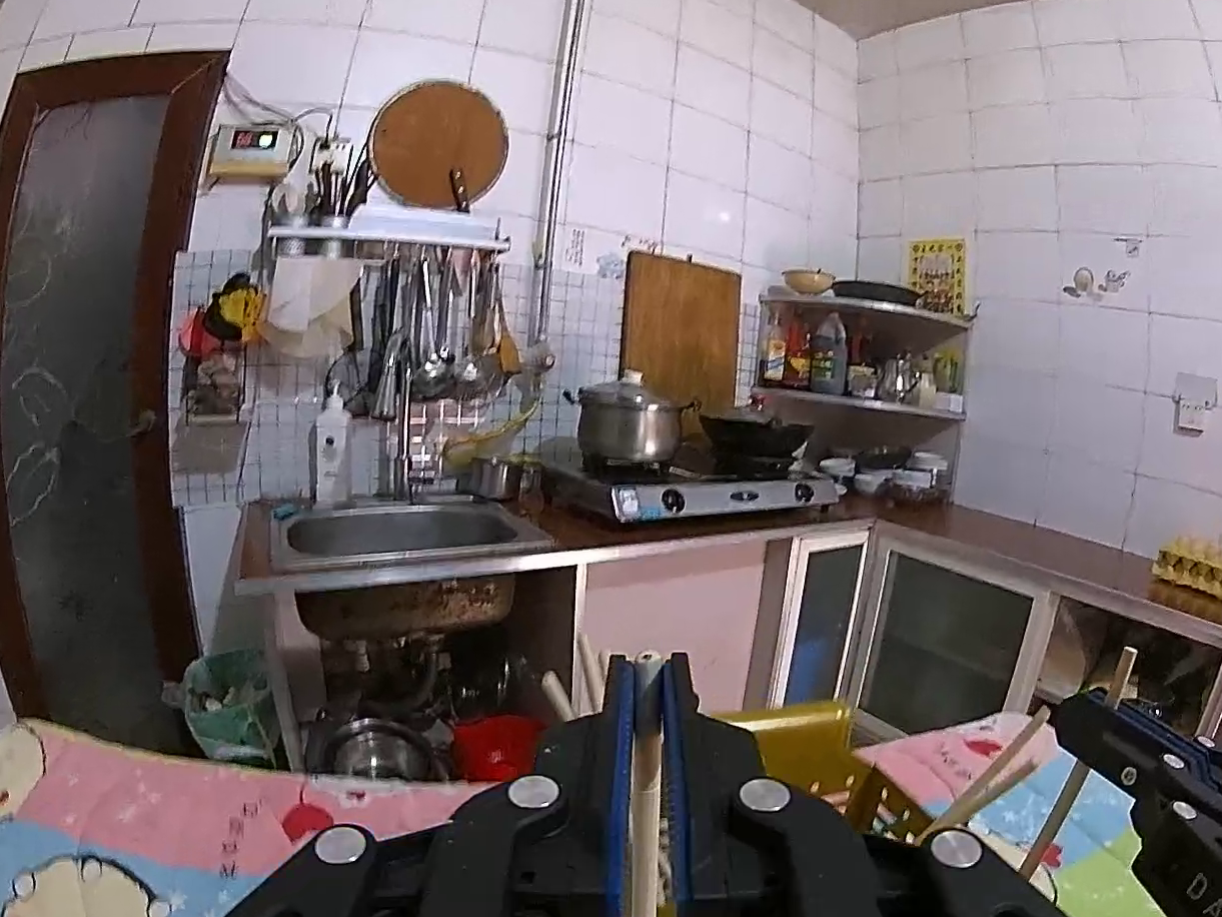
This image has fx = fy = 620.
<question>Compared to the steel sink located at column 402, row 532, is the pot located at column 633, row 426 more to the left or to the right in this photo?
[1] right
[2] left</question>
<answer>1</answer>
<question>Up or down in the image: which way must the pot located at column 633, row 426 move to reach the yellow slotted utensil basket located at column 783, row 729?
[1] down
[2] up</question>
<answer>1</answer>
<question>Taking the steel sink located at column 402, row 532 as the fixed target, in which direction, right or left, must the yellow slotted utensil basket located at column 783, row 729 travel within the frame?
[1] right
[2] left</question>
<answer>2</answer>
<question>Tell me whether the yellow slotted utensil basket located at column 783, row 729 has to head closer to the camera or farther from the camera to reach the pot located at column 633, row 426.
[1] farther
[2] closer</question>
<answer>1</answer>
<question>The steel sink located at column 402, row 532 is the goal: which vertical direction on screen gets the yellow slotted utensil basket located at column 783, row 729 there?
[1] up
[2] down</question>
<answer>1</answer>
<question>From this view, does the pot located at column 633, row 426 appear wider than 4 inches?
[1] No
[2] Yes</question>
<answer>2</answer>
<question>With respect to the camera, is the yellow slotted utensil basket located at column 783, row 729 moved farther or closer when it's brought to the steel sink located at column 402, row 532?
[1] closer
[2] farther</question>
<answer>2</answer>
